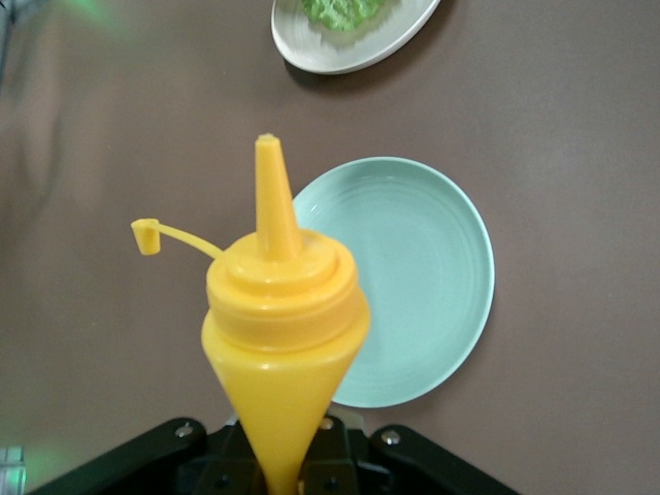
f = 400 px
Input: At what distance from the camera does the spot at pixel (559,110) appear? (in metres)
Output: 0.298
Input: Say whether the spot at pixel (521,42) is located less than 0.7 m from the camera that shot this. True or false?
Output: True
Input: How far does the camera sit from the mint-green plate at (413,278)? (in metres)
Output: 0.318
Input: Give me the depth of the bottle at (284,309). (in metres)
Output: 0.082
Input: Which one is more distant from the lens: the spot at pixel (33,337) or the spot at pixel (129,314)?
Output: spot at pixel (33,337)
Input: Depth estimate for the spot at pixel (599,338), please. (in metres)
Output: 0.256
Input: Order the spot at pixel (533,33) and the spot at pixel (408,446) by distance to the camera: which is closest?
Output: spot at pixel (408,446)
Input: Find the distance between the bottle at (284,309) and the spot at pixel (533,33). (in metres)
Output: 0.350
